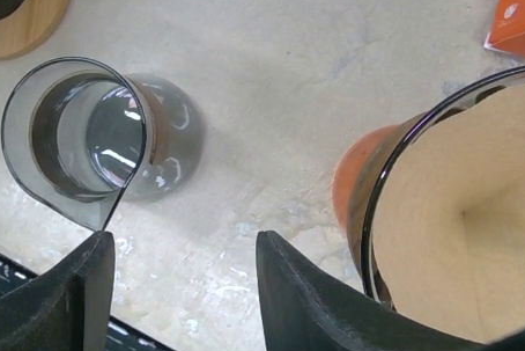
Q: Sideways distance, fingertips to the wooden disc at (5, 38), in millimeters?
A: My estimate is 131 millimeters left.
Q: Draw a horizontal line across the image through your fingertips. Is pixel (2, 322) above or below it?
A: In the image, pixel (2, 322) is below the fingertips.
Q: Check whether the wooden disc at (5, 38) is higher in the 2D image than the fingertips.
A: Yep.
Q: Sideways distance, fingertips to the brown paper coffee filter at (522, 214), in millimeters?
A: My estimate is 129 millimeters right.
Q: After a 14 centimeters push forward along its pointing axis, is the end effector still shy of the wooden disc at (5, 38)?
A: Yep
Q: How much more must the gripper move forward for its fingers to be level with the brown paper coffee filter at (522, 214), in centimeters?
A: 2.9 centimeters forward.
